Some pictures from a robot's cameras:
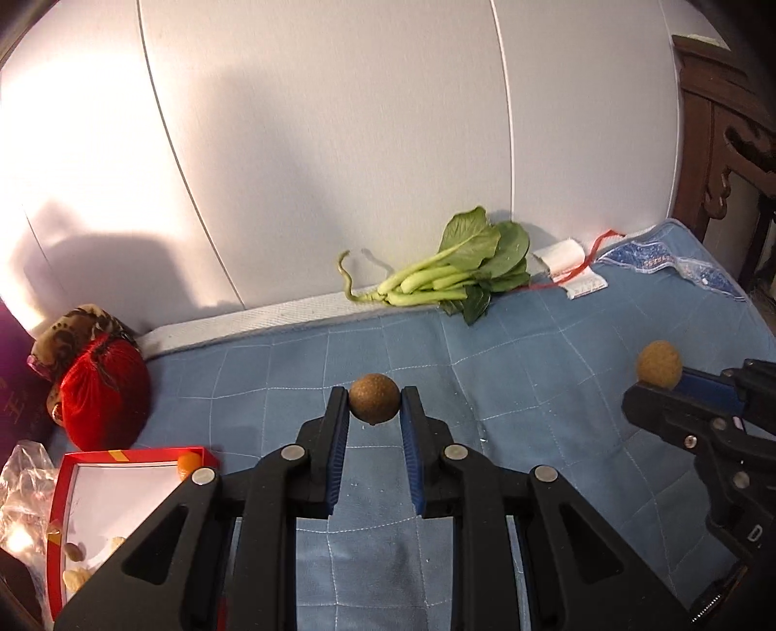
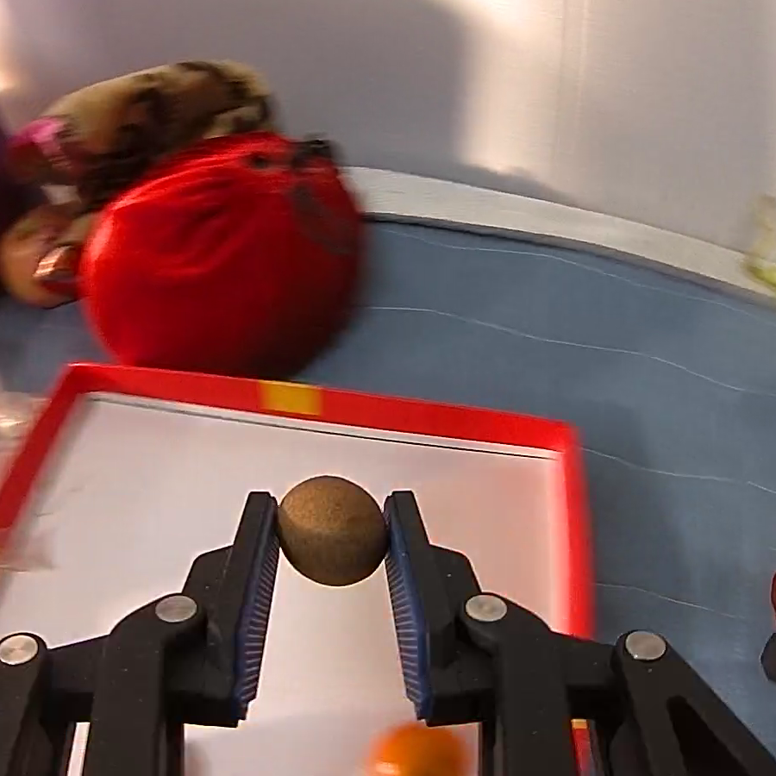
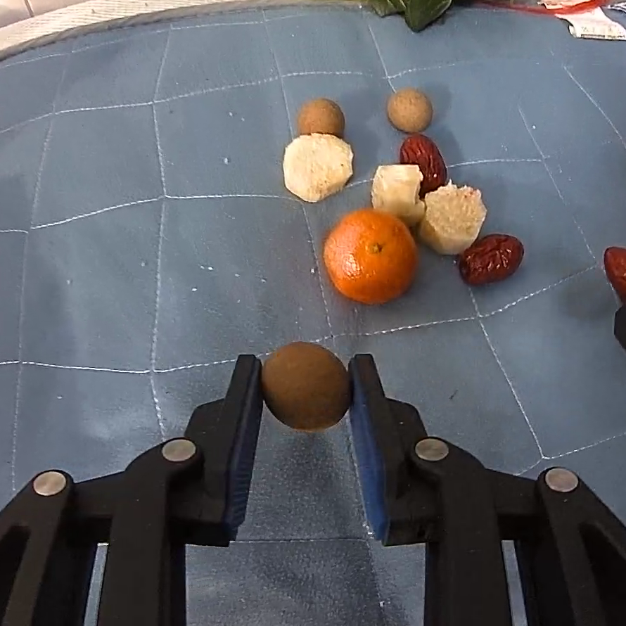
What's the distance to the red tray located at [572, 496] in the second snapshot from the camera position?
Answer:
The red tray located at [572, 496] in the second snapshot is at a depth of 21.2 cm.
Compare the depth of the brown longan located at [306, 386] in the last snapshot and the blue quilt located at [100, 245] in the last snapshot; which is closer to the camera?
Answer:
The nearer to the camera, of the brown longan located at [306, 386] in the last snapshot and the blue quilt located at [100, 245] in the last snapshot, is the brown longan.
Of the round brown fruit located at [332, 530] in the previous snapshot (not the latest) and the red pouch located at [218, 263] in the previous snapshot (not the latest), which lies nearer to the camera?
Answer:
Between the round brown fruit located at [332, 530] in the previous snapshot (not the latest) and the red pouch located at [218, 263] in the previous snapshot (not the latest), the one that comes first in depth is the round brown fruit.
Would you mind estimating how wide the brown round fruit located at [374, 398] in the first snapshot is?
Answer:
The brown round fruit located at [374, 398] in the first snapshot is roughly 2.1 cm across.
